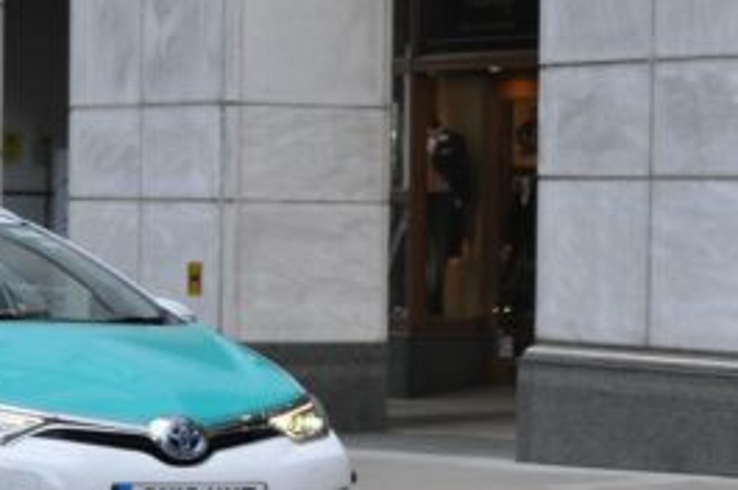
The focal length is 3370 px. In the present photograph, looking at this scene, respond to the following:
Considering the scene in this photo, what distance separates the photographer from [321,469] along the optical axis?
11.5m

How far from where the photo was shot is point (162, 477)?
1100 centimetres

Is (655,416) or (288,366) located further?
(288,366)

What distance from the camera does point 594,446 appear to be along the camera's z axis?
20.1 metres

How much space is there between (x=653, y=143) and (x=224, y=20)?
4.67 metres

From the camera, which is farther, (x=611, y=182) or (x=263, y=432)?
(x=611, y=182)

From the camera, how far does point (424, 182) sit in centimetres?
2891

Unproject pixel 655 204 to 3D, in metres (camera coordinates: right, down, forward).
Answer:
(1.69, -0.24, 19.84)

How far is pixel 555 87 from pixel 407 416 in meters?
5.81

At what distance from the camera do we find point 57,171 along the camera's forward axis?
36.1 m

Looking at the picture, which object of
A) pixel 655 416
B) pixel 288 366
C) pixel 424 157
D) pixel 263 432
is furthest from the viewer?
pixel 424 157

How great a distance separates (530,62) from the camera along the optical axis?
2770 centimetres

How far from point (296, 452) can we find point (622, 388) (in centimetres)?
866

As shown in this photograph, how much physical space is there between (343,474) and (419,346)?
55.2 feet

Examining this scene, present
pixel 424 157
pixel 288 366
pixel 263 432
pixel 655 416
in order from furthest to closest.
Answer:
pixel 424 157 > pixel 288 366 > pixel 655 416 > pixel 263 432

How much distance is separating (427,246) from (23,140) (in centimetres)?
879

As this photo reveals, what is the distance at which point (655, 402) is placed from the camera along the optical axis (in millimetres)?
19646

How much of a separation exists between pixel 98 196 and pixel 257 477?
541 inches

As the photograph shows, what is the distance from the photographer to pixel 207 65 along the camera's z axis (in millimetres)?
23698

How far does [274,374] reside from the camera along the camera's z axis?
11764 mm

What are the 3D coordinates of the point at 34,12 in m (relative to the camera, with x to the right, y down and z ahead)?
(-3.65, -2.54, 36.92)

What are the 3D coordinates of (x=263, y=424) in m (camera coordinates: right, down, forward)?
(-0.36, 0.61, 11.38)
